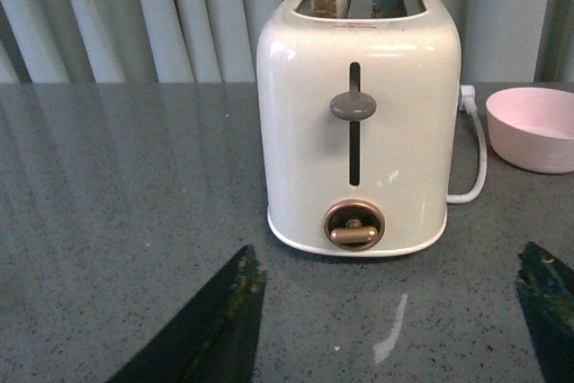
Is the target, the pink bowl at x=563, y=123, left or right of where the fingers are?
a. left
b. right
b
How far are you from the toaster? Measure from the fingertips.
a. 15.5 centimetres
b. 32.7 centimetres
c. 10.7 centimetres
d. 22.5 centimetres
a
What's the approach-axis offset to the pink bowl from the fingertips?
a. 18.7 centimetres
b. 35.1 centimetres
b
